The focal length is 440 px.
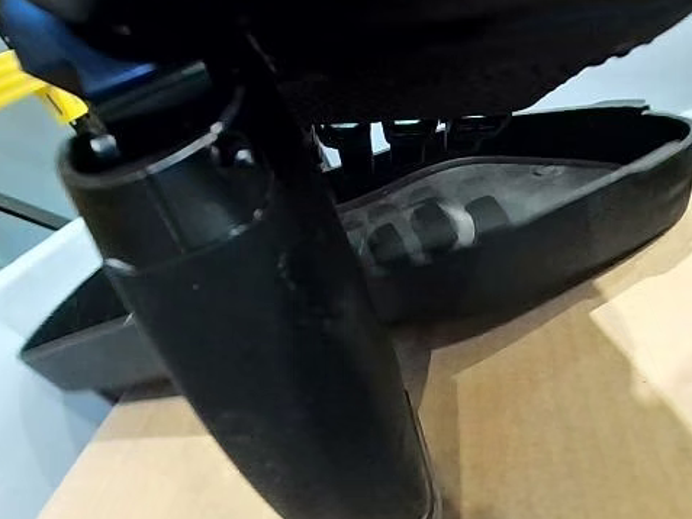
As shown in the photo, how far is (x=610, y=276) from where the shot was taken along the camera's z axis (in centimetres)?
13.5

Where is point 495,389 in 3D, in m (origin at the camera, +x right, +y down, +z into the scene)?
(0.043, 0.037, 0.122)

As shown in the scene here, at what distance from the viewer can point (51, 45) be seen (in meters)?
0.053

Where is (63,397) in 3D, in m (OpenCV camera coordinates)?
(-0.129, 0.063, 0.203)

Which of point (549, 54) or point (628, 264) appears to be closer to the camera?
point (549, 54)

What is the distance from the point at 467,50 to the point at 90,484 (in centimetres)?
20.2

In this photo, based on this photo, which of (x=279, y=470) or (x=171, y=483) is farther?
(x=171, y=483)

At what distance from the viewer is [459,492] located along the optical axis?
104 millimetres

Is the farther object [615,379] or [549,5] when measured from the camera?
[615,379]

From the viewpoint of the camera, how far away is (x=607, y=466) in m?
0.095

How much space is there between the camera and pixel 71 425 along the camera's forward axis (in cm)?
20.0

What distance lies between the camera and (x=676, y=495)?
8.6cm

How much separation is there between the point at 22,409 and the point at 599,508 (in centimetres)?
21.9

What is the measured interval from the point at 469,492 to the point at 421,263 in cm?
6.2

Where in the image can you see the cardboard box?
[583,470]

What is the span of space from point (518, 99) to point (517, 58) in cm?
1.3

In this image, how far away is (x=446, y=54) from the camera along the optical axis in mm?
63

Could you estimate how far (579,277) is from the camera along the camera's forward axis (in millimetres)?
136
